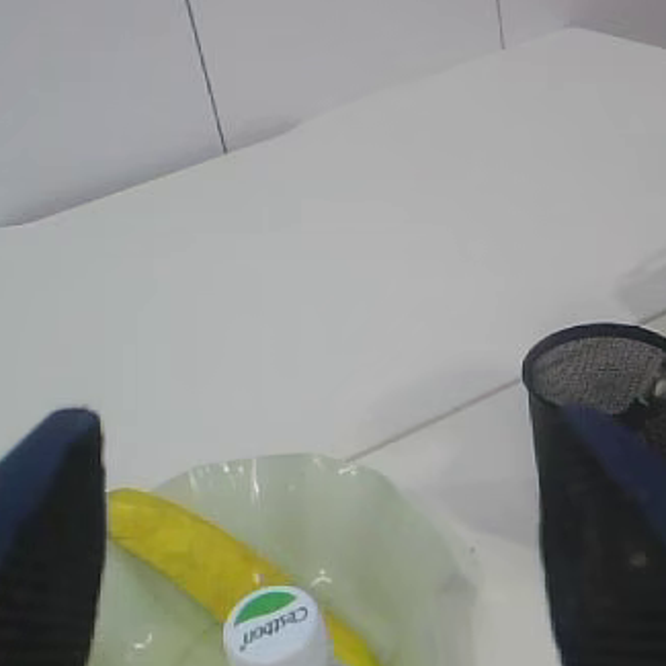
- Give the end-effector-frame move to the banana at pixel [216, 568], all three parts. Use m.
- 0.050 metres to the left, 0.290 metres down, 0.324 metres forward.
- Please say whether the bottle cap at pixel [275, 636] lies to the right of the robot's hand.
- No.
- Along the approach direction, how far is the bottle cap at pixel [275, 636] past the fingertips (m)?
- Approximately 0.145 metres.
